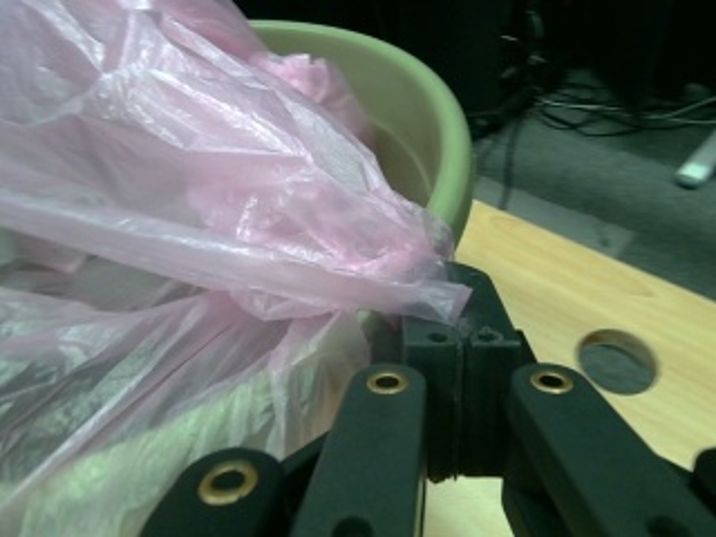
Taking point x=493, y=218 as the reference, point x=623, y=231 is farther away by 85 cm.
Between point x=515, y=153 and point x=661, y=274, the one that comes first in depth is point x=661, y=274.
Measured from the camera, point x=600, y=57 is 157 cm away.
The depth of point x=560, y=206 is 136 cm.
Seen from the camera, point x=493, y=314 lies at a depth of 9 cm.
